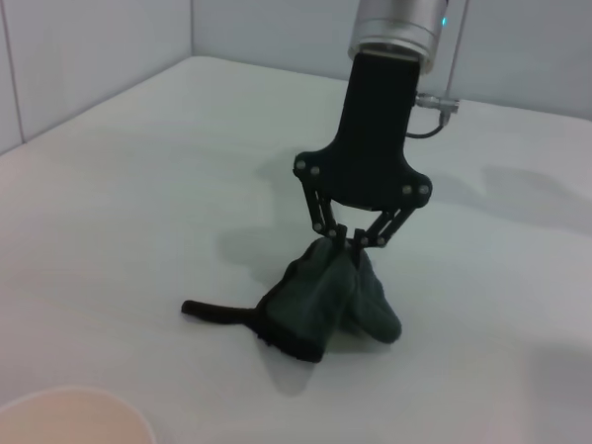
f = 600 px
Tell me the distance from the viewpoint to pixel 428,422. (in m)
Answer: 0.351
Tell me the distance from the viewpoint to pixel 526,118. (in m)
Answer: 0.812
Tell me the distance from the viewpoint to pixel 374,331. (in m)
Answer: 0.399
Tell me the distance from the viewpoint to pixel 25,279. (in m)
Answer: 0.432
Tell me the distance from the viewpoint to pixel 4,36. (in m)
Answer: 0.560
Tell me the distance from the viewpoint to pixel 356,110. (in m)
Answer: 0.369
